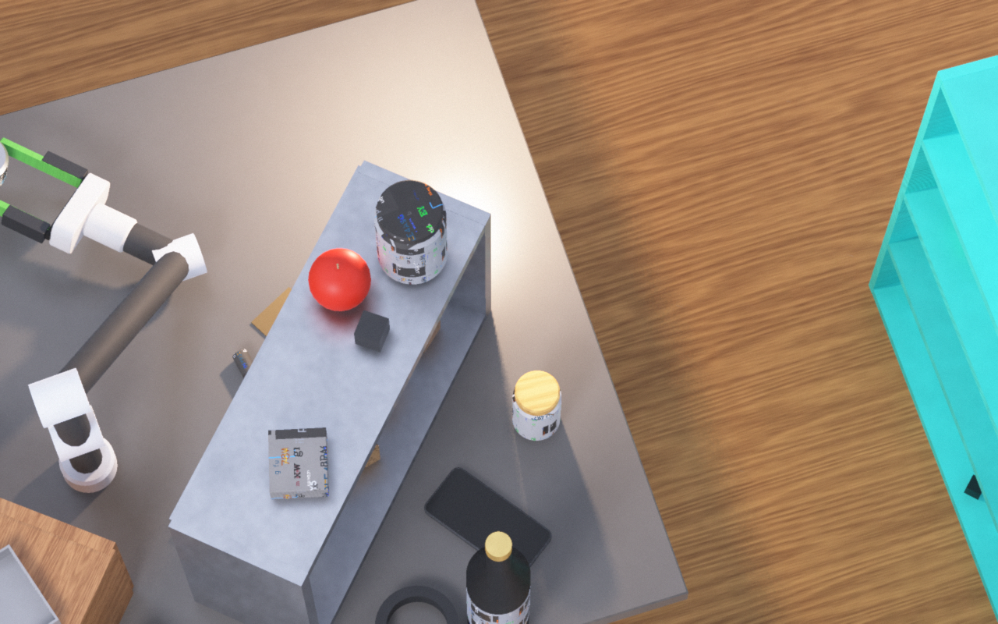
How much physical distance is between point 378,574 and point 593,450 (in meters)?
0.316

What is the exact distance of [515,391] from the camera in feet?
10.876

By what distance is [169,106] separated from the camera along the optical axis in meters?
3.580

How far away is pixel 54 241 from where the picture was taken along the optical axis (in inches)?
134.02

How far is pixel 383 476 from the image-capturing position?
3.359 metres

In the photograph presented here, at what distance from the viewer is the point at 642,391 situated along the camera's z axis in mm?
4305

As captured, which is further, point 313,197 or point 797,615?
point 797,615

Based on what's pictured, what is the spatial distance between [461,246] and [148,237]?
465 millimetres

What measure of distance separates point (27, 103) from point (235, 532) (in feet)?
5.442

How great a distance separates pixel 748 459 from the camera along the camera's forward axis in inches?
167.70

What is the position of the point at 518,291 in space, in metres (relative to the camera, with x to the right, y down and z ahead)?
(0.025, -0.027, 3.476)

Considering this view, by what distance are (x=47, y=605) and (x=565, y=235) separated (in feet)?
5.006

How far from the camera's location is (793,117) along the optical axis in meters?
4.497

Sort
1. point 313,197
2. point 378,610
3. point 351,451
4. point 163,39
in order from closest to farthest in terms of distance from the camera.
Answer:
point 351,451
point 378,610
point 313,197
point 163,39

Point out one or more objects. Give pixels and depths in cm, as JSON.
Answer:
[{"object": "block", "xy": [372, 331], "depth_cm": 310.2}, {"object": "box", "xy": [298, 463], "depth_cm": 304.4}]

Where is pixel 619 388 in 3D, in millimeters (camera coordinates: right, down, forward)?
(194, 122, 4307)

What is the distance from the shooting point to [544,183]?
175.13 inches

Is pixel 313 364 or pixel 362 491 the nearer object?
pixel 313 364
